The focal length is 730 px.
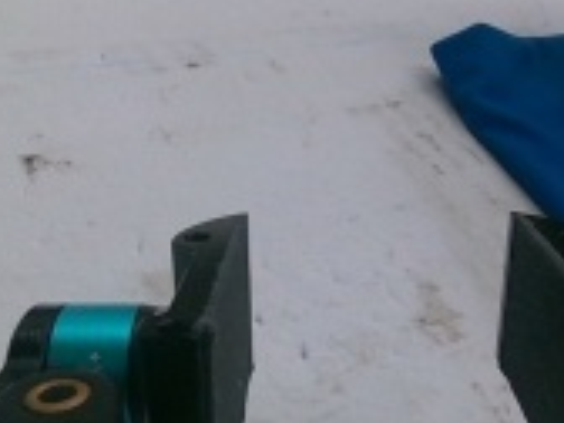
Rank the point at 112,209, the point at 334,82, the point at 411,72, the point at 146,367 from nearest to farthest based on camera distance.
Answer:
1. the point at 146,367
2. the point at 112,209
3. the point at 334,82
4. the point at 411,72

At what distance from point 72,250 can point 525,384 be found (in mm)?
116

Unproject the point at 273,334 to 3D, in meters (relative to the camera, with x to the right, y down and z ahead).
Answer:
(-0.002, 0.030, 0.177)

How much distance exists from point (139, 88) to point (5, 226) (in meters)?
0.077

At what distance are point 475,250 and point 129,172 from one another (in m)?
0.108

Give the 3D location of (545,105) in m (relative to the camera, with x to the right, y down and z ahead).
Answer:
(0.107, -0.043, 0.295)

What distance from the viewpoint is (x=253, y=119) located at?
0.803 feet

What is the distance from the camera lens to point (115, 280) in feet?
0.575

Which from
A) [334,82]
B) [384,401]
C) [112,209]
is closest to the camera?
[384,401]

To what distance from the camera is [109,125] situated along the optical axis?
0.218 metres

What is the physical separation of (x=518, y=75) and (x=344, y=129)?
0.093 metres

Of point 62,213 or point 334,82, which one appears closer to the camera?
point 62,213

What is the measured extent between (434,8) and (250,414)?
0.890 feet

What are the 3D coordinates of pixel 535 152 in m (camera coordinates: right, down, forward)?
(0.095, -0.022, 0.271)

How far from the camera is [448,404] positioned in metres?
0.177

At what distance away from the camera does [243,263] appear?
0.110 metres

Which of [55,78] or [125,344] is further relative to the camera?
[55,78]

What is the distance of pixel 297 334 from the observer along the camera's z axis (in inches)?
7.07

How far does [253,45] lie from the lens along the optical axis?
0.283 m

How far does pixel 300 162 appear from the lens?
9.23 inches

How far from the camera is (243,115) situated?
0.801 feet

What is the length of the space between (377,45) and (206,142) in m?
0.122

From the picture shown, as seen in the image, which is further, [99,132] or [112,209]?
[99,132]
